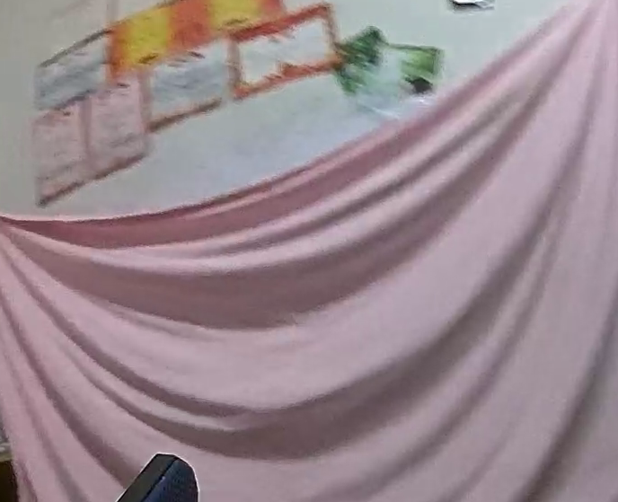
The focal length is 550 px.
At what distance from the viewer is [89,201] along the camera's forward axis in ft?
4.571

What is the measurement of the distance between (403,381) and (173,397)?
0.492 meters

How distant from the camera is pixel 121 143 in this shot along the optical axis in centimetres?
139.9

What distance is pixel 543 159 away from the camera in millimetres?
1056

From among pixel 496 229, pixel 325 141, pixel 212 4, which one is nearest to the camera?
pixel 496 229

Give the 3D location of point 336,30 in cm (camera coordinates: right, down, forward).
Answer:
(5.0, -54.8, 129.6)

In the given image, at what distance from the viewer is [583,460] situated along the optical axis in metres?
0.915

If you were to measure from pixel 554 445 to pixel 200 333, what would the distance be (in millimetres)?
771

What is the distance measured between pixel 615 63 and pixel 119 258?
1.218 metres

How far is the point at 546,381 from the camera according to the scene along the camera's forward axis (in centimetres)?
96.3

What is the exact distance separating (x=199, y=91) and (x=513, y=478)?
115.6 centimetres

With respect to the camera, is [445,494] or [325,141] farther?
[325,141]

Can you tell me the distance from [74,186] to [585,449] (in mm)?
1398

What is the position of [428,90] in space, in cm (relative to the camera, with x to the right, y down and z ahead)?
(25.9, -36.9, 120.0)

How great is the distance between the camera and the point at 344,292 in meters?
1.129

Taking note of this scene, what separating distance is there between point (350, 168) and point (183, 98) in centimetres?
52.0

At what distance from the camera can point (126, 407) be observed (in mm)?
1163

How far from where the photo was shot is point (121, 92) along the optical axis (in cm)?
143.7

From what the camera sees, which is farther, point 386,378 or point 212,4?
point 212,4

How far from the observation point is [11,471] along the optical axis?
1136 mm

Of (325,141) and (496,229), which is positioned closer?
(496,229)

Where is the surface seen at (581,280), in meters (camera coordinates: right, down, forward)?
(0.530, 0.053, 0.985)

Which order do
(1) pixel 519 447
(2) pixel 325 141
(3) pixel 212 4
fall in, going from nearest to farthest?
(1) pixel 519 447
(2) pixel 325 141
(3) pixel 212 4
